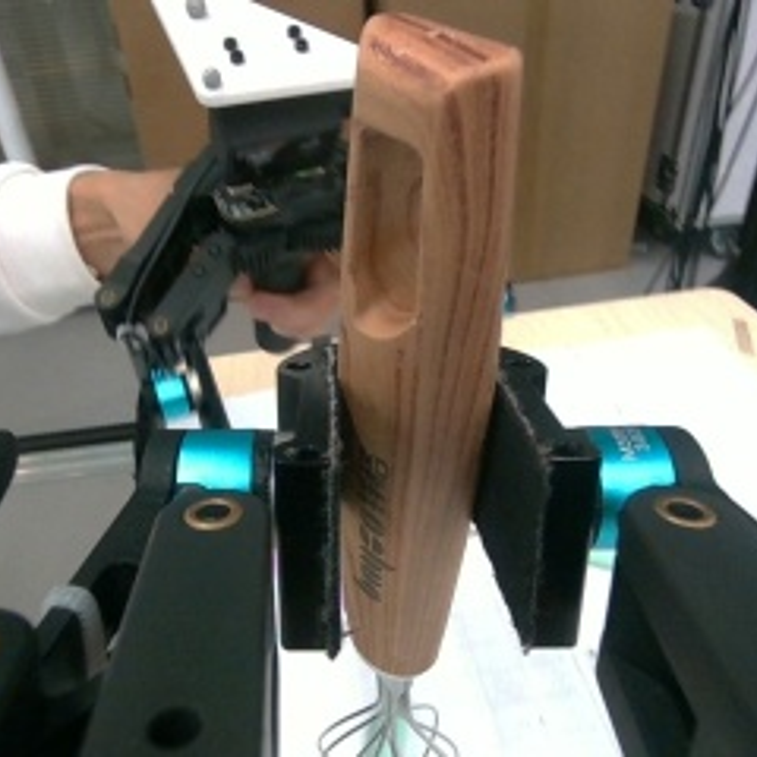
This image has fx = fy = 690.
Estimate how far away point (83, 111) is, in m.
2.40
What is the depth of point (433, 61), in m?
0.07
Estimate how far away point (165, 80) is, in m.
1.69
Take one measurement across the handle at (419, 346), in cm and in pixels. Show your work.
True size: about 2.0 cm
Endpoints: (343, 342), (497, 352)
Size in the image = sqrt((497 - 343)^2 + (352 - 342)^2) = 154 px
